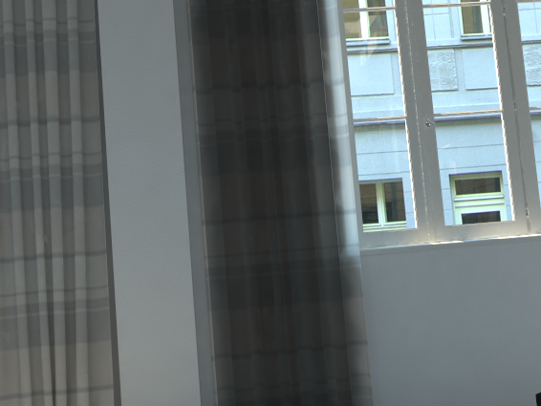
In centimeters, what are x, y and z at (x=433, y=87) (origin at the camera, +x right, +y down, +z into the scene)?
(88, -63, 454)

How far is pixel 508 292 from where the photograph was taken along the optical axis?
4.39 metres

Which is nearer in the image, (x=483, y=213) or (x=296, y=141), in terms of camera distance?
(x=296, y=141)

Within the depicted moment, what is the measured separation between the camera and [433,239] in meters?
4.47

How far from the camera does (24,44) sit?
4268 mm

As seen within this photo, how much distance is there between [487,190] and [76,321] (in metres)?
2.22

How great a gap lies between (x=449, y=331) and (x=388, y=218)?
655mm

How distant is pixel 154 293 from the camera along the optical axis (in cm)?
415

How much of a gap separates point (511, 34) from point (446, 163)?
2.66ft

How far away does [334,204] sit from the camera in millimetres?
4230

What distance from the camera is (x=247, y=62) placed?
424 cm

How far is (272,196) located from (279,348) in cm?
76

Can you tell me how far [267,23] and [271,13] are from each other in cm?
15

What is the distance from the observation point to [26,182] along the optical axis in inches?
166

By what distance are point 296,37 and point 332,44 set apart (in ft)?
0.73

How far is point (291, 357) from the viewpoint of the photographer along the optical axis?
13.7 ft

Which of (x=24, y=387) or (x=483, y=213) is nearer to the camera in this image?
(x=24, y=387)

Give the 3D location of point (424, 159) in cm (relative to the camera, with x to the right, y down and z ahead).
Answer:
(82, -23, 449)

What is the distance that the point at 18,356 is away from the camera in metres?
4.13

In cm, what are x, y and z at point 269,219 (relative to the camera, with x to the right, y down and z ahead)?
(-1, 8, 429)
